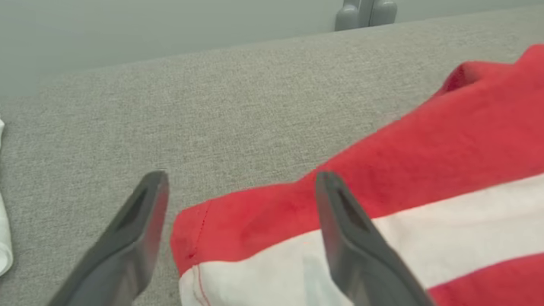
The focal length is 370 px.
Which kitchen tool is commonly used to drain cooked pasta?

A colander

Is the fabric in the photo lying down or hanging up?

Lying down

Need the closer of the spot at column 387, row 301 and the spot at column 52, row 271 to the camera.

spot at column 387, row 301

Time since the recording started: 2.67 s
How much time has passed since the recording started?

2.67 seconds have passed since the recording started.

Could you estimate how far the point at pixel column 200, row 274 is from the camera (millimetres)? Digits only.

145

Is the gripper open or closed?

Open

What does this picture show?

A gripper with two dark fingers is held over a red and white striped cloth lying on a grey textured surface.

